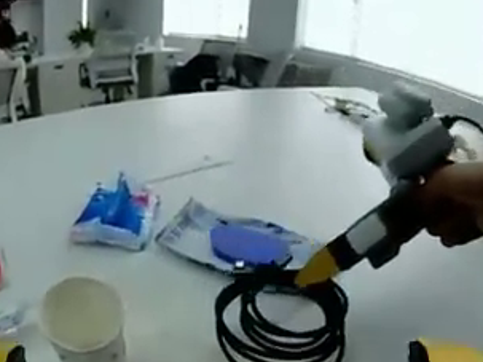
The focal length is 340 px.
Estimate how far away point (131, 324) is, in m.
0.314
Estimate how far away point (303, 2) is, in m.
2.518
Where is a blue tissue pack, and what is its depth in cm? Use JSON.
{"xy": [118, 217], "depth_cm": 43.4}
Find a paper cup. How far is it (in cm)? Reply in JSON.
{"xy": [83, 310], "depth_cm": 23.5}
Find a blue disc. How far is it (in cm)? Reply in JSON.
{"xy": [235, 243], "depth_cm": 41.8}
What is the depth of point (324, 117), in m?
1.076
